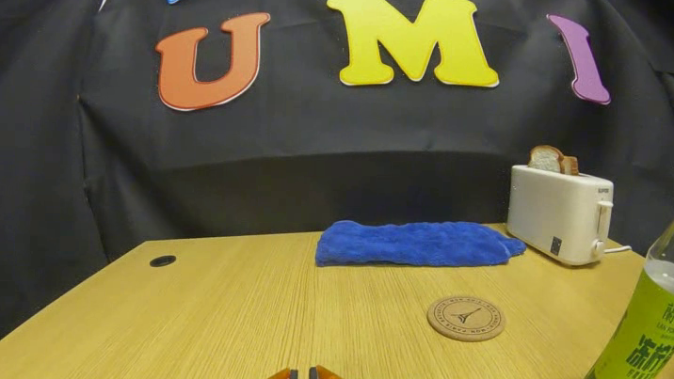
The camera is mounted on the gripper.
The camera's distance to the white toaster at x=560, y=213 is greater than its distance to the wooden table at x=152, y=348 by 6in.
From the look of it, the blue towel at x=414, y=244 is 19in from the camera.
From the camera's viewpoint, the closer of the round coaster at x=467, y=318 and the spot at x=453, y=235 is the round coaster at x=467, y=318.
The estimated depth of the spot at x=92, y=341 from the camera is 8in.
